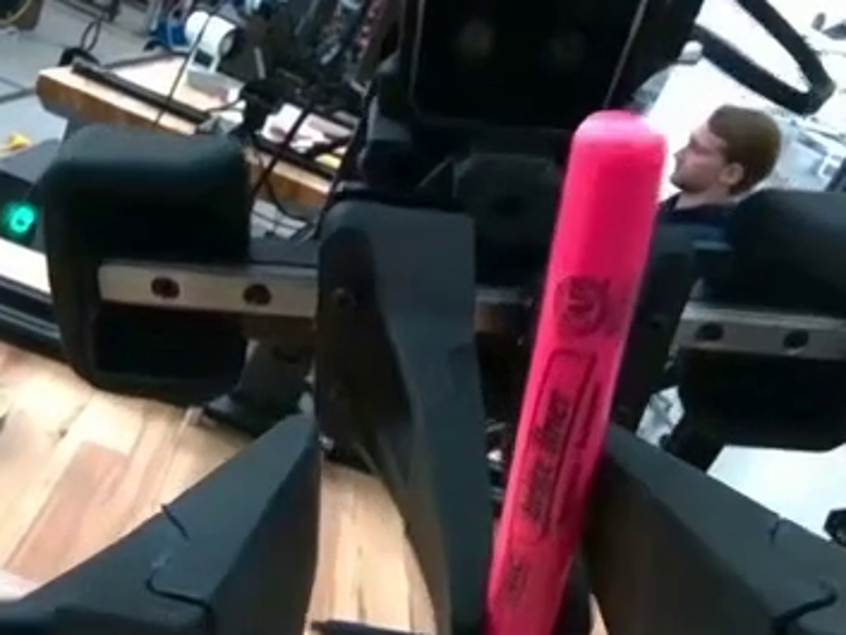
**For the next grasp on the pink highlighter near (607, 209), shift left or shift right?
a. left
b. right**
b.

